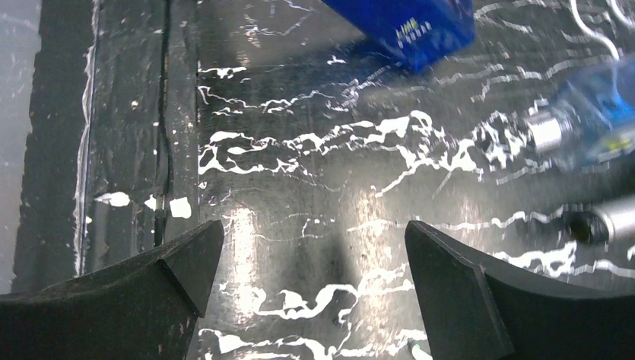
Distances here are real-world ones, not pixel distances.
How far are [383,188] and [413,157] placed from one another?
0.130 feet

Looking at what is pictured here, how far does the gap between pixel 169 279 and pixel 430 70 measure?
0.298 metres

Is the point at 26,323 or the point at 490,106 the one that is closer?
the point at 26,323

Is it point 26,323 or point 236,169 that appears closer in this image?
point 26,323

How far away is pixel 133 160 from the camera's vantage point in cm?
30.0

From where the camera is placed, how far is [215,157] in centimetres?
29.8

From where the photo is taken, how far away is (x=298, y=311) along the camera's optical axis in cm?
27.4

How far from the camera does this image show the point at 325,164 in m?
0.298

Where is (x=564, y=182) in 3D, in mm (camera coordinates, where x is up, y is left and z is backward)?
(-2, -224, -295)

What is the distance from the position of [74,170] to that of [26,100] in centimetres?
8.5

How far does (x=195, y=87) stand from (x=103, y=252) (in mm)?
169

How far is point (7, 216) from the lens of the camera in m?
0.285

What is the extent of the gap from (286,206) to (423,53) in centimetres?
17.9

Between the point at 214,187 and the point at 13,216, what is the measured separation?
177 millimetres

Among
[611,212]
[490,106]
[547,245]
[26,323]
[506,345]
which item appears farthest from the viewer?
[490,106]

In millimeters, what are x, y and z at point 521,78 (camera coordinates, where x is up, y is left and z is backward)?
(98, -195, -314)

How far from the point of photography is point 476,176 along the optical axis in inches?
11.66

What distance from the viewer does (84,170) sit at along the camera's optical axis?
29.5cm

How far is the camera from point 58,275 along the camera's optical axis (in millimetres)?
277

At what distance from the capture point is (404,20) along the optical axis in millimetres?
249

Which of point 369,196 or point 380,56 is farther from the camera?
point 380,56

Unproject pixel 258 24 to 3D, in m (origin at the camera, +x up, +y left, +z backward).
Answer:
(0.152, 0.058, -0.323)

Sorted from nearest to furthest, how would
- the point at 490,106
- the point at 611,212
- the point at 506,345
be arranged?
the point at 506,345 < the point at 611,212 < the point at 490,106
